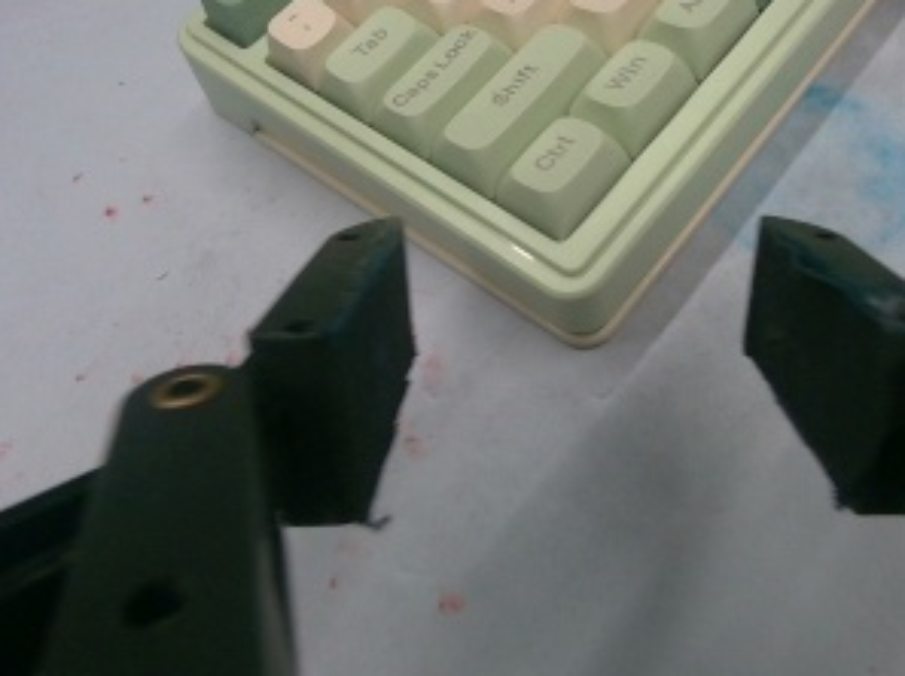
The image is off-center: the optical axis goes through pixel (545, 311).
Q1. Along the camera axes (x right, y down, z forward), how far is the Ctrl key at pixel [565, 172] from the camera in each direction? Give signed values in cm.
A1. [0.4, -2.6, 12.5]

